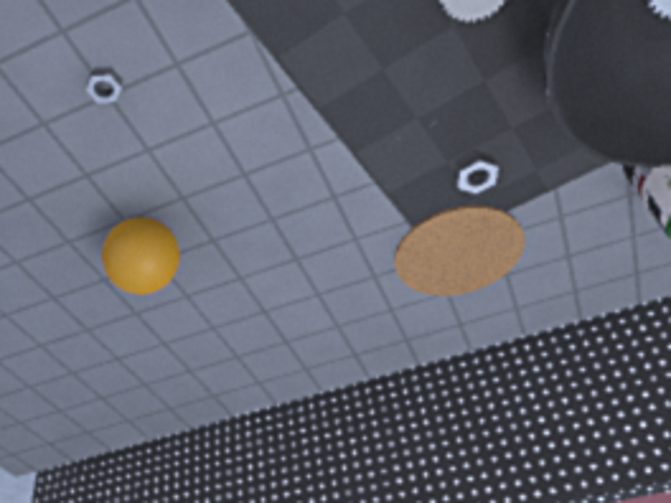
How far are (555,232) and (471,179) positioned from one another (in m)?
0.106

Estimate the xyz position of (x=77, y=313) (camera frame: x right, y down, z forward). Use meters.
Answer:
(-0.222, 0.054, 0.566)

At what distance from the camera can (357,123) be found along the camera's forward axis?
461 mm

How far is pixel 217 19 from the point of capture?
0.392 m

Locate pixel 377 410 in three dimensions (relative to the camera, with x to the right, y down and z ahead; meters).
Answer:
(0.041, 0.163, 0.725)

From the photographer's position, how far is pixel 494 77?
451 mm

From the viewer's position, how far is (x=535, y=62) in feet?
1.468

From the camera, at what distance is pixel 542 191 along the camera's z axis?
533 mm

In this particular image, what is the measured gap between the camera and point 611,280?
0.626m

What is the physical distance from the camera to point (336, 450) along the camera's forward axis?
2.333 feet

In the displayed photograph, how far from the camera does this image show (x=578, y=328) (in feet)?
2.340

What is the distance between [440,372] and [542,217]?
9.27 inches
